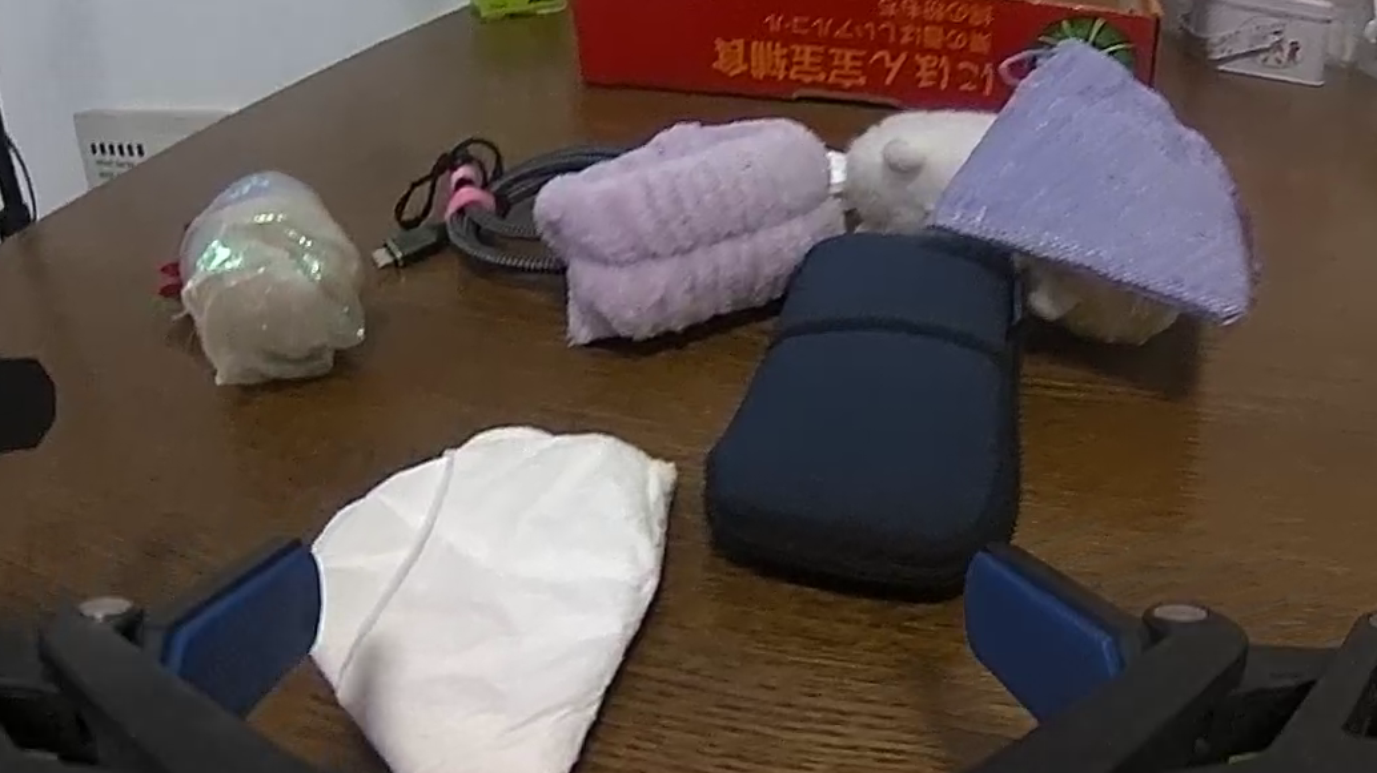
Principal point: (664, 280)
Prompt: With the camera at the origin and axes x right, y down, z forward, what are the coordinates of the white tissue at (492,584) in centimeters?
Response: (-3.3, 5.7, 20.4)

